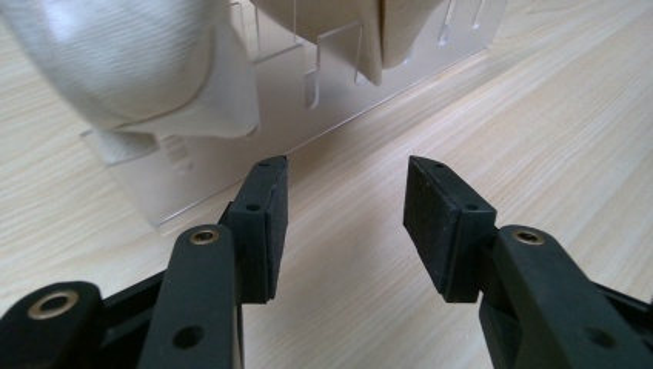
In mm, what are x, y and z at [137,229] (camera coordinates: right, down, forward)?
(-103, 25, 183)

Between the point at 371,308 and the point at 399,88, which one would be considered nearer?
the point at 371,308

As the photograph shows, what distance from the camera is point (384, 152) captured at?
218 millimetres

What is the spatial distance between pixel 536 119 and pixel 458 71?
0.07m

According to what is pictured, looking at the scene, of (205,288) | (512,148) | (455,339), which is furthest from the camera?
(512,148)

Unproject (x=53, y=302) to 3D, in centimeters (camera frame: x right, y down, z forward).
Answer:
(-4.8, 2.1, 5.8)

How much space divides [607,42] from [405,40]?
248mm

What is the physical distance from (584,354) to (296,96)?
0.17m

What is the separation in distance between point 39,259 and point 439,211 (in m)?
0.20

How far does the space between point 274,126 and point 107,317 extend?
14.0 cm

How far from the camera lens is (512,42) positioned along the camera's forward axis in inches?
11.99

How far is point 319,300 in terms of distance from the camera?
0.516 ft

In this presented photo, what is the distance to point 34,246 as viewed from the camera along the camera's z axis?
0.18 metres

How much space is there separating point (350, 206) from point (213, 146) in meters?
0.08

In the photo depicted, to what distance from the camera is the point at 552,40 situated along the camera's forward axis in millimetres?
308

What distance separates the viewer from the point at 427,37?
0.753 feet

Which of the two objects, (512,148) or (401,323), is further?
(512,148)

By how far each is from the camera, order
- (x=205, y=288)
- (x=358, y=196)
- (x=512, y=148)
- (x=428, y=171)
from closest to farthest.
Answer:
(x=205, y=288)
(x=428, y=171)
(x=358, y=196)
(x=512, y=148)

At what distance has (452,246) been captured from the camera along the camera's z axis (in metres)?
0.08

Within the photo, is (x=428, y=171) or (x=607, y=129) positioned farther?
(x=607, y=129)

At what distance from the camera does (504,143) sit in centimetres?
22.3

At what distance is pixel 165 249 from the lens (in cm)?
17.6

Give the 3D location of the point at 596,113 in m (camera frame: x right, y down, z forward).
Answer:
(0.199, -0.052, 0.241)
